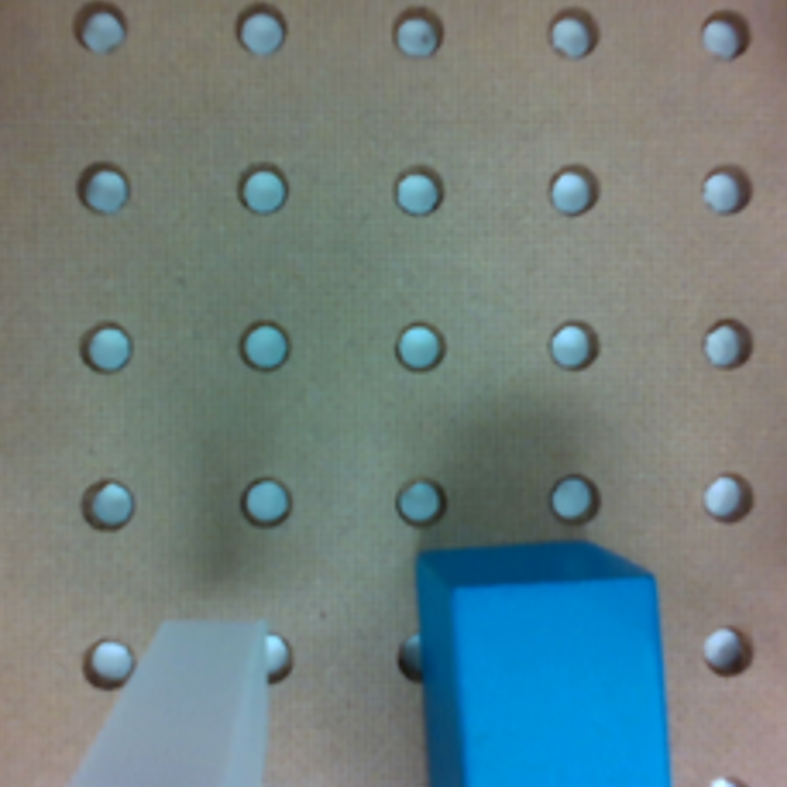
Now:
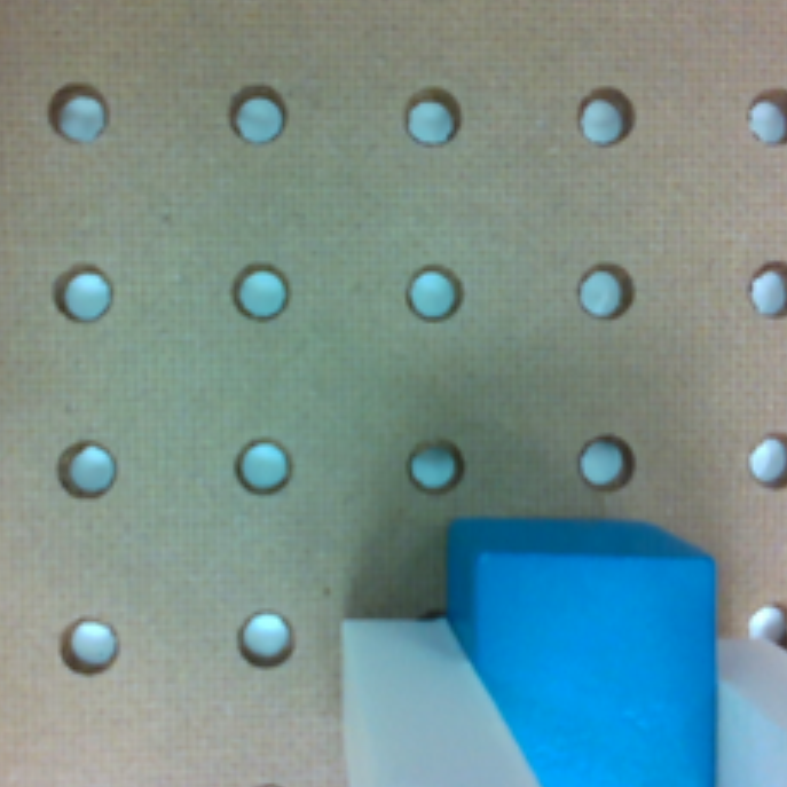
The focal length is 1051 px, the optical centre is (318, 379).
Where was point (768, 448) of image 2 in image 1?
[721, 486]
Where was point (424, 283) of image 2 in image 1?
[411, 338]
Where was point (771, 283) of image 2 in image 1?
[724, 337]
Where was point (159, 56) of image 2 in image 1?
[175, 137]
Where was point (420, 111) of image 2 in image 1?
[408, 185]
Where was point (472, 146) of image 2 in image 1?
[454, 216]
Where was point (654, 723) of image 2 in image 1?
[611, 735]
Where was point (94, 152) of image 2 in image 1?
[117, 223]
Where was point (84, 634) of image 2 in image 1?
[104, 653]
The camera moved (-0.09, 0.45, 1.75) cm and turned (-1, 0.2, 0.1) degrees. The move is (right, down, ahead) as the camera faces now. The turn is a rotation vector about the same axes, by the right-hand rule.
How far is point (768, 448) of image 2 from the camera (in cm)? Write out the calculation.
In image 1: (721, 486)
Lens distortion: small
Corrected for the turn = (721, 486) rotated by (1, -0.2, -0.1) degrees = (716, 467)
Shift in x = 716 − 768 = -52 px
Pixels from centre = 716 − 318 = 398 px
Depth = (focal length × move right − pixels from centre × move ahead) ÷ shift = (1051 × (-0.09) − 398 × 1.75) ÷ (-52) = (-94.59 − 696.5) ÷ (-52) = -791.09 ÷ (-52) = 15.2 cm
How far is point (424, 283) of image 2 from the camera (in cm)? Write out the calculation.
In image 1: (411, 338)
Lens distortion: small
Corrected for the turn = (411, 338) rotated by (1, -0.2, -0.1) degrees = (407, 319)
Shift in y = 319 − 283 = 36 px
Pixels from centre = 319 − 379 = -60 px
Depth = (focal length × move down − pixels from centre × move ahead) ÷ shift = (1051 × 0.45 − (-60) × 1.75) ÷ 36 = (472.95 − (-105)) ÷ 36 = 577.95 ÷ 36 = 16.1 cm
